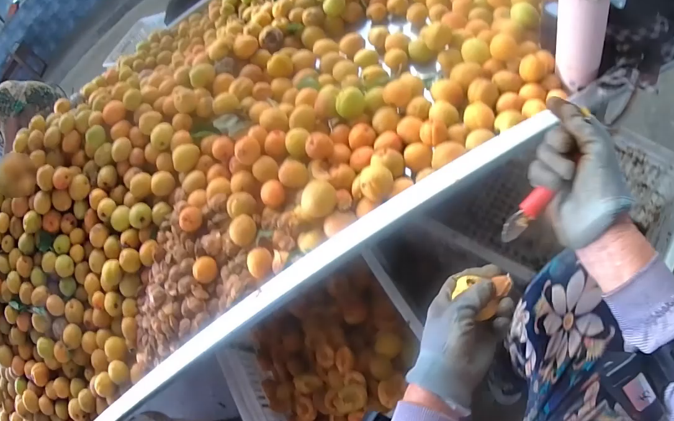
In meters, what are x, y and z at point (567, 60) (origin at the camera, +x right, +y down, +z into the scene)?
(0.288, -0.215, 0.414)

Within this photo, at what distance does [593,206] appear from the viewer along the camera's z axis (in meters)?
0.237

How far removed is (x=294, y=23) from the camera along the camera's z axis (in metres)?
0.713

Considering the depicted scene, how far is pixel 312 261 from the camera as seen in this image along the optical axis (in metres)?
0.442

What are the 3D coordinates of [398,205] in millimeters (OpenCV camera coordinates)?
(69, -6, 430)

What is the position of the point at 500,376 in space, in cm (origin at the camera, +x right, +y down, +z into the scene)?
(27.0, 28.2, 55.9)

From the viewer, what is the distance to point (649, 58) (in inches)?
14.79

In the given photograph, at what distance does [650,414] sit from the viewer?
194 mm

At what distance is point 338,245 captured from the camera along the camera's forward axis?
0.440 metres

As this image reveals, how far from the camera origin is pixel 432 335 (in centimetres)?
31.7

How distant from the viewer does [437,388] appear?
281 millimetres

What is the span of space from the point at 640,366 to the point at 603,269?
8.6 cm

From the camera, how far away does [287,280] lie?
44.5 centimetres
